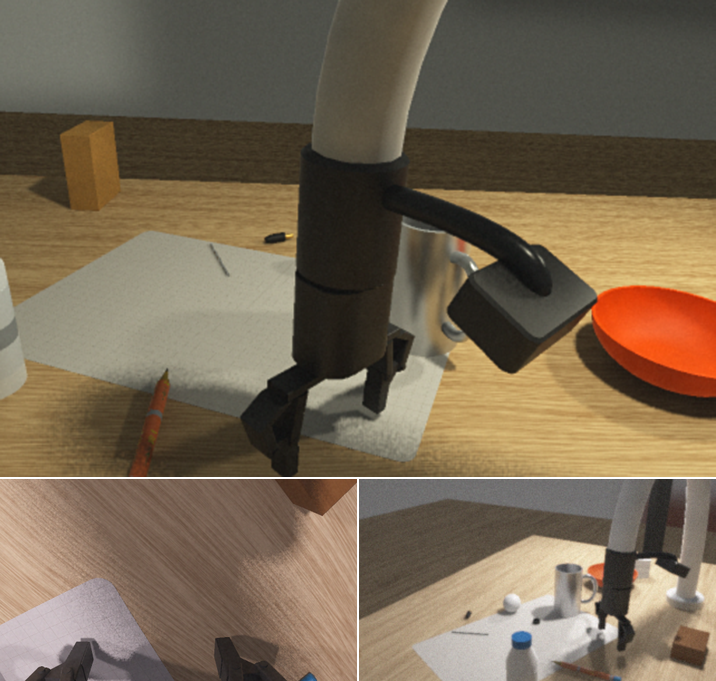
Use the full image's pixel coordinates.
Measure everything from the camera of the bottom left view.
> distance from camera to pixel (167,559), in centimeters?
Approx. 15.6 centimeters
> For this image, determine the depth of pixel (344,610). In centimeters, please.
Approx. 18.1 centimeters
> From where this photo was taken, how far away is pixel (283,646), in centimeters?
Approx. 18.9 centimeters
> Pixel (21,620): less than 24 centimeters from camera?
Yes
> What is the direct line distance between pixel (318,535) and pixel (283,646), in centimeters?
Approx. 8.0 centimeters
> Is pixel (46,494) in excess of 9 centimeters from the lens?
Yes
